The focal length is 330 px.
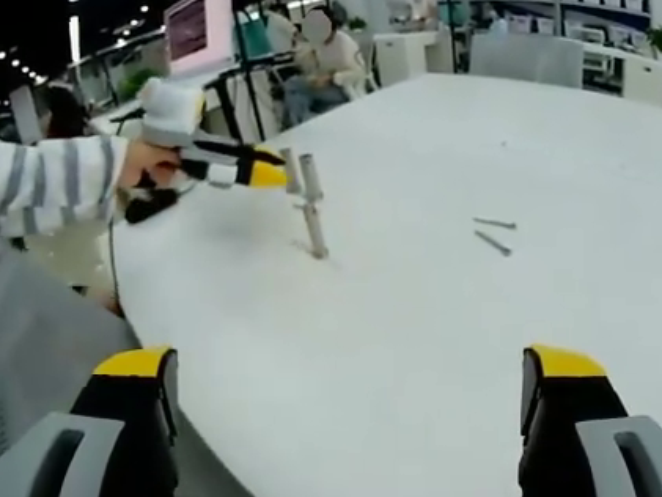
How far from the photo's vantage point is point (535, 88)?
2.533ft

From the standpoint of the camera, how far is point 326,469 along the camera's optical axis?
0.186 metres

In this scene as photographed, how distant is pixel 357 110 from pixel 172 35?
2.018 ft

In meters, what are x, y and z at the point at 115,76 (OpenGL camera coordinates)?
(-3.559, 2.649, -4.052)

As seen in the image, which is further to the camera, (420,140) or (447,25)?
(447,25)

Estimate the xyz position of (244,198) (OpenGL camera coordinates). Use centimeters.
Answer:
(-13.6, 7.6, -50.8)

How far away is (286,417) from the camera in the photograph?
222mm

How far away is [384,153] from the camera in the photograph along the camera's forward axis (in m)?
0.553

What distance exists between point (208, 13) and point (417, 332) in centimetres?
84.9

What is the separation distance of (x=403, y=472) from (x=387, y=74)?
3664mm

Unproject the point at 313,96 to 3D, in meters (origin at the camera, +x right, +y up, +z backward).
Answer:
(-0.122, 1.022, -2.093)

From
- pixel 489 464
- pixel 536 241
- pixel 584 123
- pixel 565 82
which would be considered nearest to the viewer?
pixel 489 464

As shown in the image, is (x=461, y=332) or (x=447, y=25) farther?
(x=447, y=25)

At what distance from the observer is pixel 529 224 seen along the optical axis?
33.4cm

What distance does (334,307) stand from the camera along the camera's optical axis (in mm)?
303

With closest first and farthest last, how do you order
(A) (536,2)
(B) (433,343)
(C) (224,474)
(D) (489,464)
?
(D) (489,464), (C) (224,474), (B) (433,343), (A) (536,2)

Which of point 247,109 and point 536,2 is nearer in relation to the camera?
point 247,109

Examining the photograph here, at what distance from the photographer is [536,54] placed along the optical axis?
2.661 feet

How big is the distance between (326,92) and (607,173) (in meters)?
1.981

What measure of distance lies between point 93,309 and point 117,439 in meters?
0.294

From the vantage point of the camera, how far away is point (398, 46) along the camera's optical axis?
2917 millimetres

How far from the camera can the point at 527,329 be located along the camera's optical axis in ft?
0.770

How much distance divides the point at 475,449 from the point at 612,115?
824 millimetres
